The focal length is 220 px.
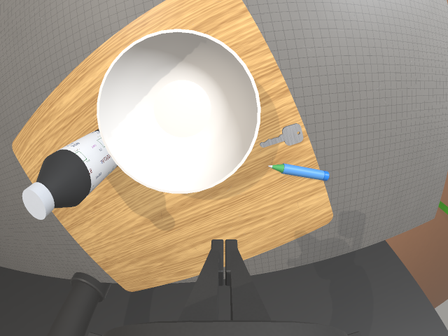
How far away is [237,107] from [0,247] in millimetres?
755

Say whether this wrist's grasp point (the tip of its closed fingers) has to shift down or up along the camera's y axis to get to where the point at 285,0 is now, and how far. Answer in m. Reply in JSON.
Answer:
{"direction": "up", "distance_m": 0.237}

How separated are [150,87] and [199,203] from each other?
16.5 centimetres

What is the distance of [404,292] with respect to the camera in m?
0.376

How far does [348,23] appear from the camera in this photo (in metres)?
0.203

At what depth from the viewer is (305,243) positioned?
0.333 m

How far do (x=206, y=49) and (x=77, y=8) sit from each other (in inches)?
7.89

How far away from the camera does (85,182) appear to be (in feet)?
0.590

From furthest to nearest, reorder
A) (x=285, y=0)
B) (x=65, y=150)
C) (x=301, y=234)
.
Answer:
(x=301, y=234) → (x=285, y=0) → (x=65, y=150)

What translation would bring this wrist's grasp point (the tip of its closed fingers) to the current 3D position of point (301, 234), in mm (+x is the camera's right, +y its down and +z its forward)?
(122, 63, 211)

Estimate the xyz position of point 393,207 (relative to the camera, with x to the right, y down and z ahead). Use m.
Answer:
(0.304, 0.071, 0.310)

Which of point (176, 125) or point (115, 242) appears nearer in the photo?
point (176, 125)

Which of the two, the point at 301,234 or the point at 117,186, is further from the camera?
the point at 301,234

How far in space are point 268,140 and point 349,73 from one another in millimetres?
138

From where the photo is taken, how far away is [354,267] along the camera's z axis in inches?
20.36

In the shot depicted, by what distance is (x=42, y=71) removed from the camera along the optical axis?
219 millimetres

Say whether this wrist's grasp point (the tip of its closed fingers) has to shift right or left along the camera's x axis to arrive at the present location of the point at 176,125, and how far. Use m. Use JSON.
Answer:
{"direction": "left", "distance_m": 0.056}

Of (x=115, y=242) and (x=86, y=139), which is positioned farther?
(x=115, y=242)

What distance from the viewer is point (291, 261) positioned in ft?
1.145

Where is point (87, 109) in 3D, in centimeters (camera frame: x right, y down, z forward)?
(-18.0, -7.7, 24.6)

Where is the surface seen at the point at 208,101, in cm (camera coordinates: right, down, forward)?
(-1.8, -7.6, 24.2)

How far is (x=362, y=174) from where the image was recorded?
0.932ft

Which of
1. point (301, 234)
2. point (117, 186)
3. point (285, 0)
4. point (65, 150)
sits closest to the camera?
point (65, 150)

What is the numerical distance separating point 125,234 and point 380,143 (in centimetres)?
42.0

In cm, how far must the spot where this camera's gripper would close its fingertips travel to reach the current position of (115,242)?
30.3

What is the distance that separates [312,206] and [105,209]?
316 millimetres

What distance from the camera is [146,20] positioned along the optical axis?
0.206 m
